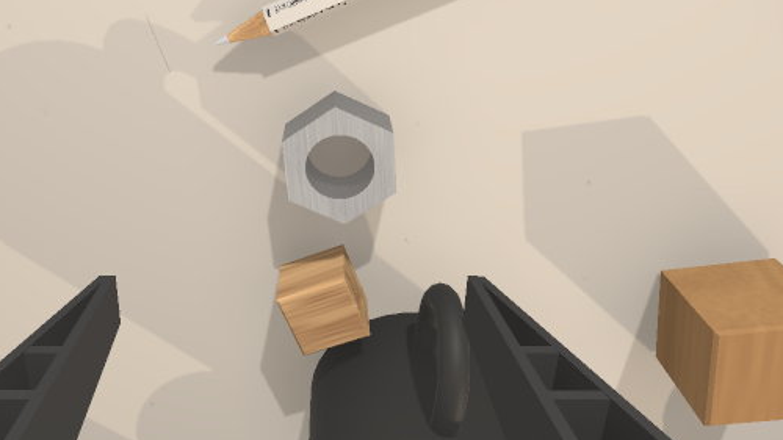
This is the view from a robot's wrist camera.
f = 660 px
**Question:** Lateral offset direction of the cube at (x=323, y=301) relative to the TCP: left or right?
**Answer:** Right

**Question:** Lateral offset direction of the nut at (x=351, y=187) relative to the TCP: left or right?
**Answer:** Right

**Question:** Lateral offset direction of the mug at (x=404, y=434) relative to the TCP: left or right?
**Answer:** Right

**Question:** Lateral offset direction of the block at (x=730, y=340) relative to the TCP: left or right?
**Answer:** Right

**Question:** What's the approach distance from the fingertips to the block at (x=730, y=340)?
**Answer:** 72 millimetres

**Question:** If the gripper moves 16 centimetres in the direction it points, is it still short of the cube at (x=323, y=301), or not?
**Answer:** No

